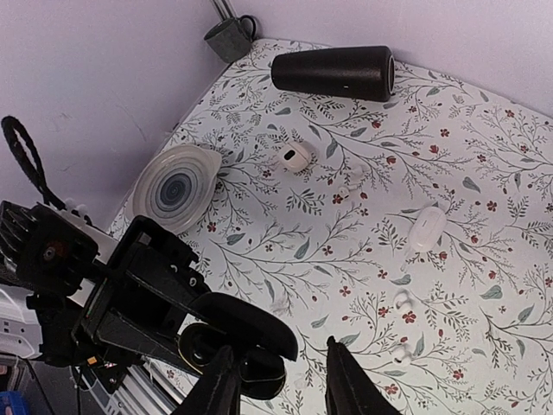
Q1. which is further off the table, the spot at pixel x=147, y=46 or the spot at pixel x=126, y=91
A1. the spot at pixel x=147, y=46

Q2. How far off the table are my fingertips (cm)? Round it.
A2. 29 centimetres

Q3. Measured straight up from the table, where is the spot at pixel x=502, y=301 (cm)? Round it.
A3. 0 centimetres

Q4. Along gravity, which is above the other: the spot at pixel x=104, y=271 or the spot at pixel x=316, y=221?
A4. the spot at pixel x=104, y=271

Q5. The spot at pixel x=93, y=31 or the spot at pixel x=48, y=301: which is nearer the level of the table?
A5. the spot at pixel x=48, y=301

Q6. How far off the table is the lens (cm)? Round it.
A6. 39 centimetres

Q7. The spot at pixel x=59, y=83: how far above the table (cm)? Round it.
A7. 25 centimetres

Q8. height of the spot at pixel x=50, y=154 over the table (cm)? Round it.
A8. 18 centimetres

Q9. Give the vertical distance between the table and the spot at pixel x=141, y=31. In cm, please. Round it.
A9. 20 centimetres

